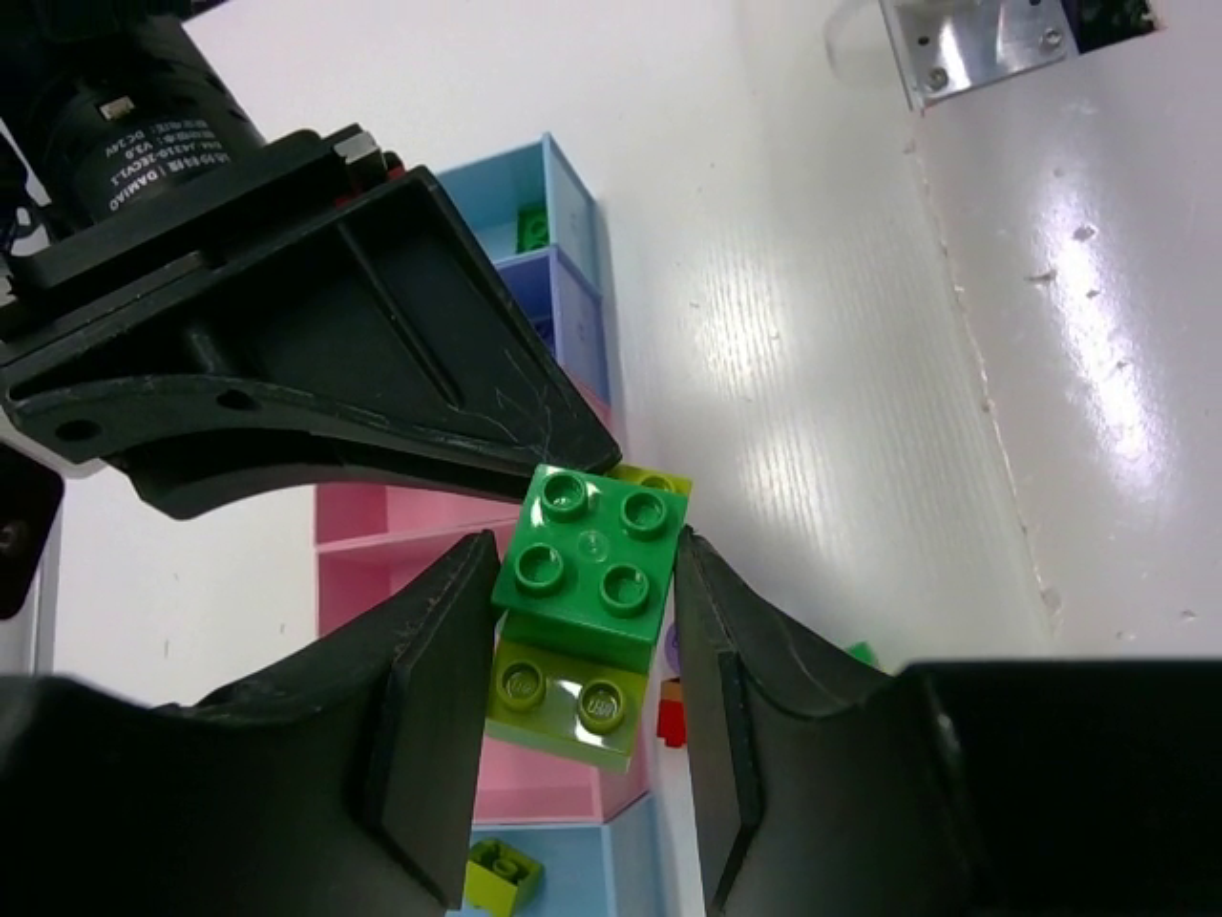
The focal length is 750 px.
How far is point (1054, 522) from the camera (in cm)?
36.5
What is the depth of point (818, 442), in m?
0.417
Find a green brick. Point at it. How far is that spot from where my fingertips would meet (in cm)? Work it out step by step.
Where the fingertips would meet: at (584, 552), depth ≈ 14.9 cm
Green brick: at (583, 581), depth ≈ 13.7 cm
Ahead = object depth - fingertip depth = 13.7 - 14.9 = -1.2 cm
Right of the fingertips ≈ 0.0 cm
Down from the fingertips ≈ 0.4 cm
Distance = √(ahead² + right² + down²) = √((-1.2)² + 0.0² + 0.4²) = 1.3 cm
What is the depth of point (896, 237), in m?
0.424
